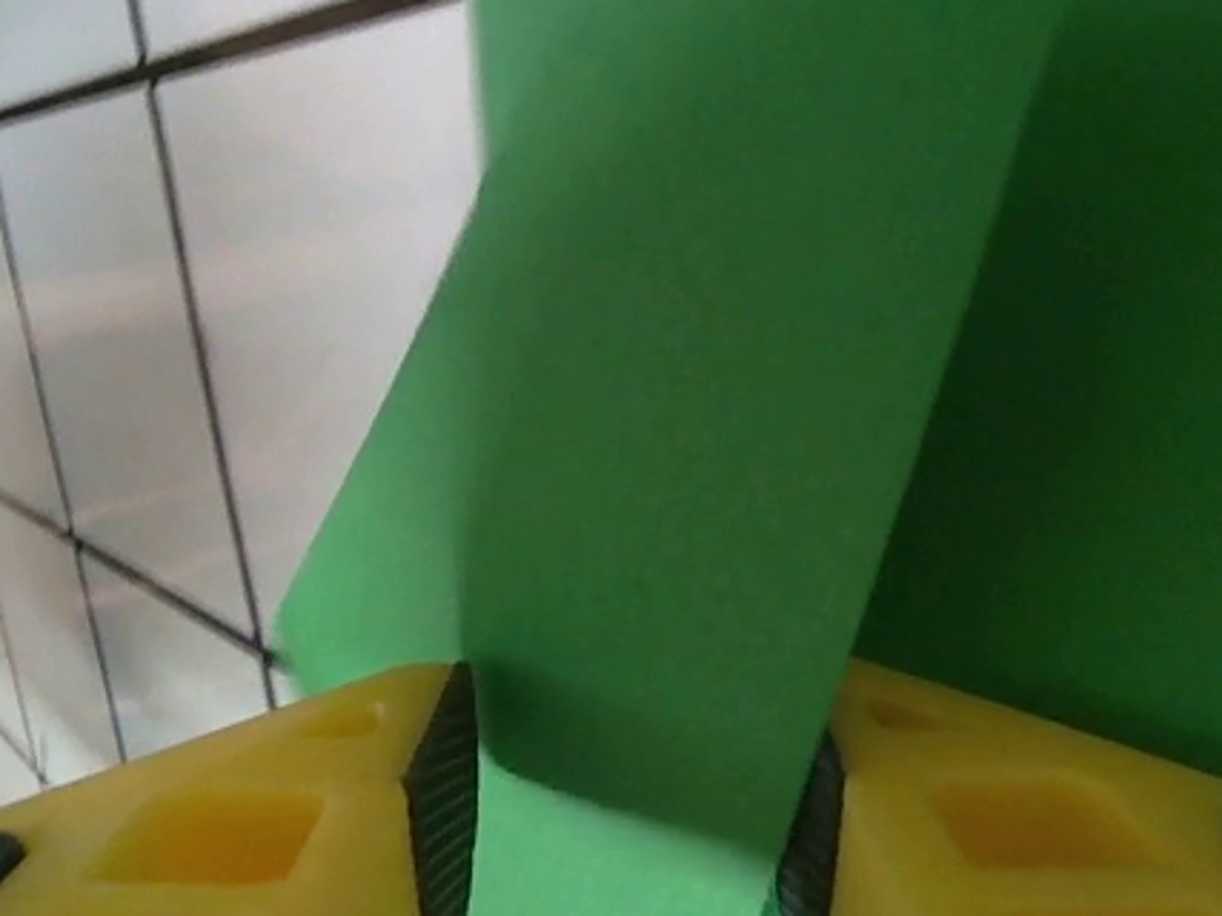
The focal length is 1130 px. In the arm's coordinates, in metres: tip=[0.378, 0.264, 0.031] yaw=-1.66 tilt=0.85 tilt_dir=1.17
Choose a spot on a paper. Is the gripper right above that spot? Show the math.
Paper: at (742, 373)
Where the gripper would land: (622, 715)
Error right in the image ≈ 0.015 m
Error up in the image ≈ 0.032 m
Image right, in the arm's axes = (cos(yaw), sin(yaw)) = (cos(-1.66), sin(-1.66)) = (-0.089, -0.996)
Image up, in the arm's axes = (-sin(yaw), cos(yaw)) = (0.996, -0.089)
Move = error right * image right + error up * image up = 0.015 * (-0.089, -0.996) + 0.032 * (0.996, -0.089) = (0.031, -0.018) m
Target = tip + move = (0.378, 0.264) + (0.031, -0.018) = (0.409, 0.246) m
Length of the move = sqrt(0.031^2 + (-0.018)^2) = 0.036 m
Lined up (within 0.02 m)? 0.036 >= 0.02, so no
